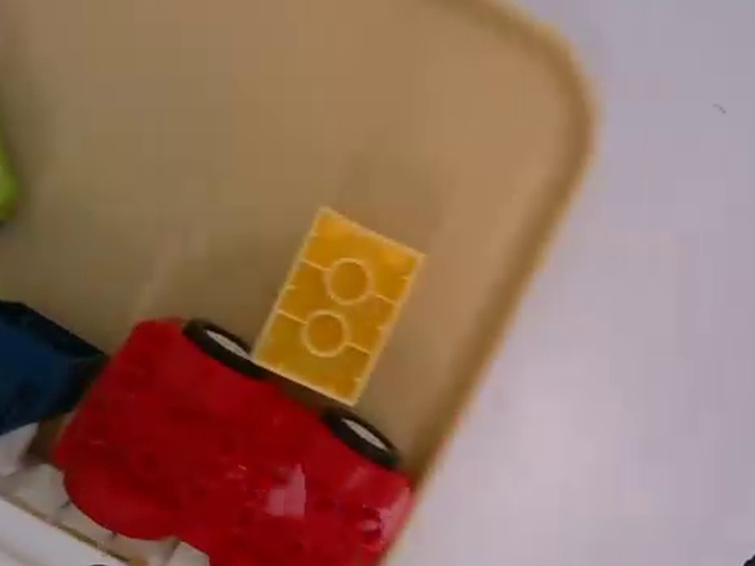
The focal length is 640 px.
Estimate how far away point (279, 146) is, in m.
0.194
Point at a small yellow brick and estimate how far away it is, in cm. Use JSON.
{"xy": [337, 307], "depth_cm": 18.1}
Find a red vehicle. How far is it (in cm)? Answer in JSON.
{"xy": [229, 474], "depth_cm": 17.8}
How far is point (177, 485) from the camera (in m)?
0.177
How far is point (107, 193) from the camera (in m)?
0.191
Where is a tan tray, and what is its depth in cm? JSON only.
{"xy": [482, 132], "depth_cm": 19.9}
